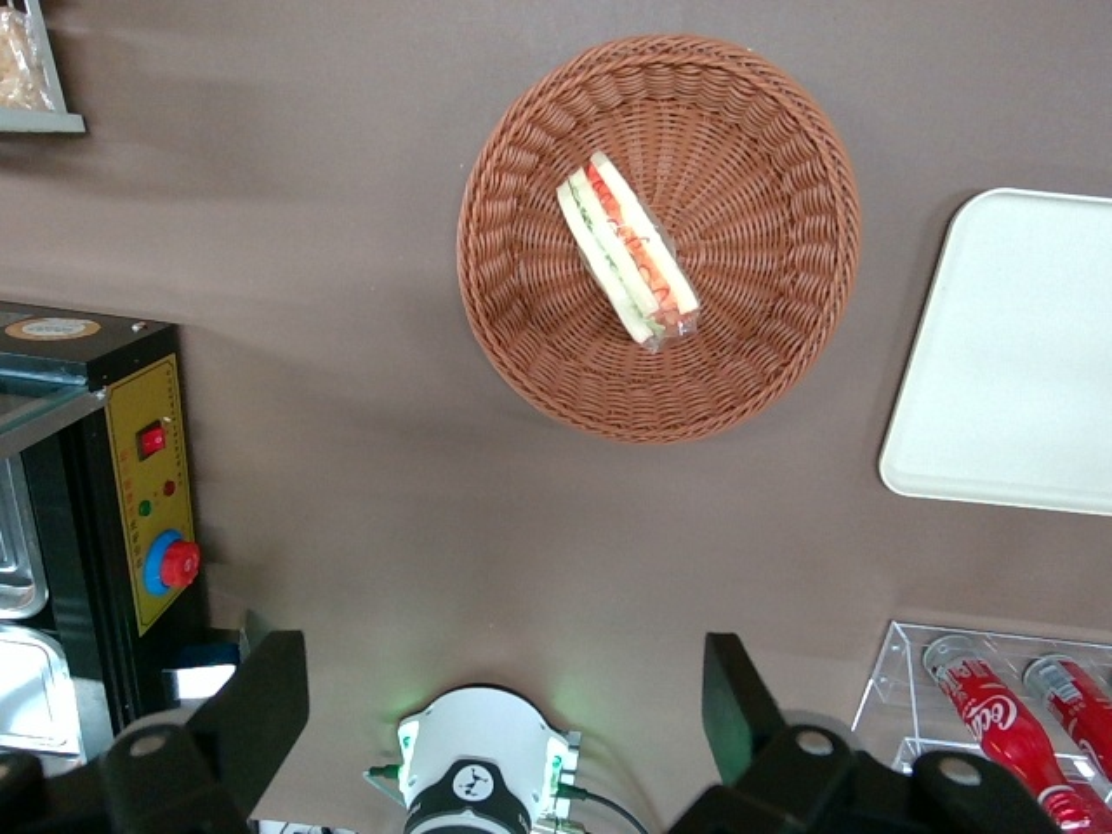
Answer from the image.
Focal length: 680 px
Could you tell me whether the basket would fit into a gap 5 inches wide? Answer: no
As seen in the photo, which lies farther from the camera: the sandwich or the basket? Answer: Comparing the sandwich with the basket, the object at greater depth is the basket.
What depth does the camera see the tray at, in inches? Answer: The distance from the camera to the tray is 22.4 inches.
